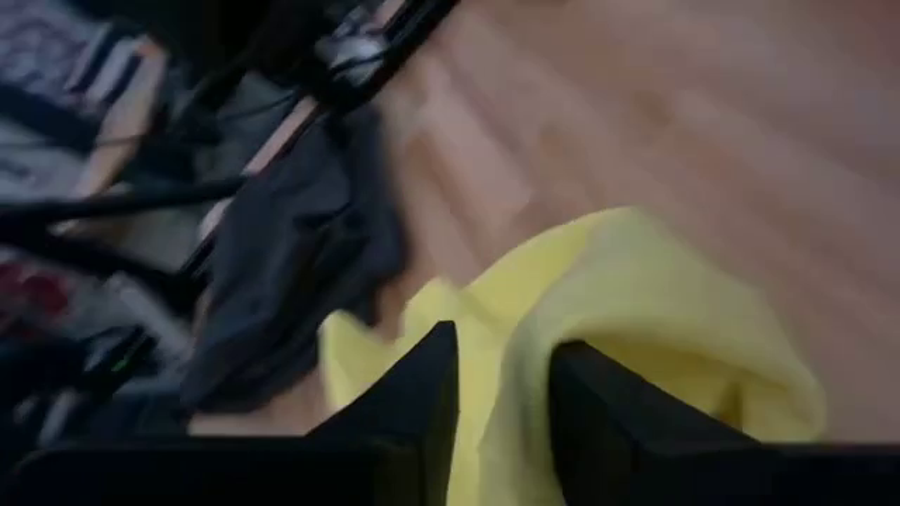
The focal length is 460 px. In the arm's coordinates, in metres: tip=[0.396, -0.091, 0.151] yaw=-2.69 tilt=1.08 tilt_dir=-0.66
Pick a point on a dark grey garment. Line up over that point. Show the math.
Dark grey garment: at (311, 245)
Going straight down, the gripper lands at: (688, 431)
Error right in the picture ≈ -0.228 m
Error up in the picture ≈ 0.160 m
Picture right, in the arm's axes = (cos(yaw), sin(yaw)) = (cos(-2.69), sin(-2.69)) = (-0.900, -0.436)
Picture up, in the arm's axes = (-sin(yaw), cos(yaw)) = (0.436, -0.900)
Move = error right × picture right + error up × picture up = -0.228 × (-0.900, -0.436) + 0.160 × (0.436, -0.900) = (0.275, -0.045) m
Goal = tip + move = (0.396, -0.091) + (0.275, -0.045) = (0.671, -0.136) m
Length of the move = √(0.275² + (-0.045)²) = 0.279 m
Lined up before the move (within 0.02 m)? 0.279 ≥ 0.02, so no
